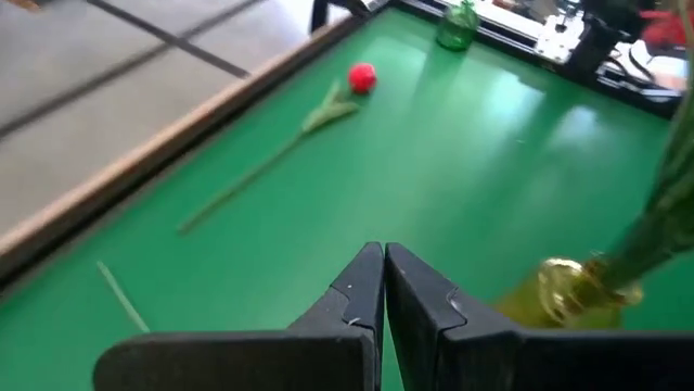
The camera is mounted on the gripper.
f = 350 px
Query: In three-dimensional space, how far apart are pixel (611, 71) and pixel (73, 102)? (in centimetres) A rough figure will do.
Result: 195 centimetres
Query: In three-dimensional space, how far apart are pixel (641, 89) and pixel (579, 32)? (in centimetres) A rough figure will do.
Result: 17 centimetres
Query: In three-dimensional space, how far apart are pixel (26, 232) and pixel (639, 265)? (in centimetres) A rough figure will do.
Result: 44 centimetres
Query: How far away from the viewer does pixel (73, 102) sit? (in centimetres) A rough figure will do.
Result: 155 centimetres
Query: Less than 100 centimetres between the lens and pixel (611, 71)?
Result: yes
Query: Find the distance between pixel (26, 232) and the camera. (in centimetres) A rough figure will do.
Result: 29 centimetres
